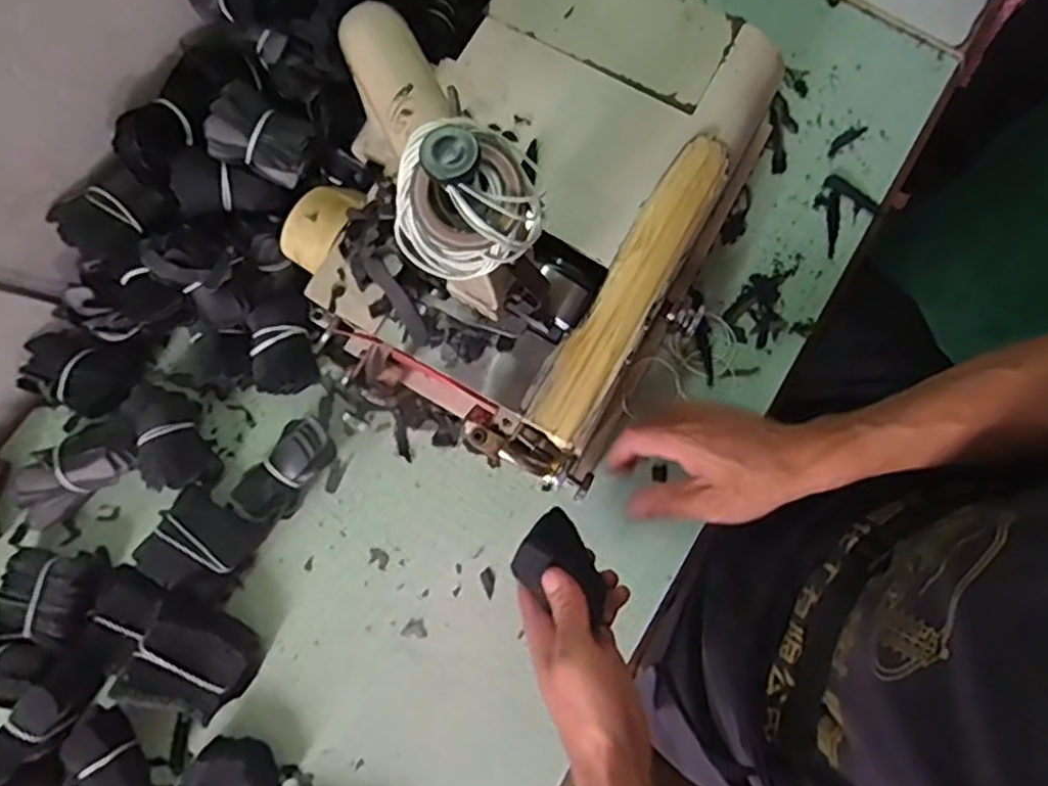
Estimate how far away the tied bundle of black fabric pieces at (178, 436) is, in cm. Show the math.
Edge pixels: (143, 382), (188, 486)
Physical size: about 9.4 cm
Size in pixels = sqrt((188 - 143)^2 + (486 - 382)^2) = 113 px
Focal length: about 690 px
Depth = focal length * physical size / size in pixels = 690 * 9.4 / 113 = 57.4 cm
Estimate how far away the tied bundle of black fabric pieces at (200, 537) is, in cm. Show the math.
Edge pixels: (160, 516), (249, 568)
Physical size: about 8.1 cm
Size in pixels = sqrt((249 - 160)^2 + (568 - 516)^2) = 103 px
Depth = focal length * physical size / size in pixels = 690 * 8.1 / 103 = 54.3 cm
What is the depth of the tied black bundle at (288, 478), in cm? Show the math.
Edge pixels: (325, 428), (246, 517)
Physical size: about 9.6 cm
Size in pixels = sqrt((325 - 246)^2 + (517 - 428)^2) = 119 px
Depth = focal length * physical size / size in pixels = 690 * 9.6 / 119 = 55.7 cm
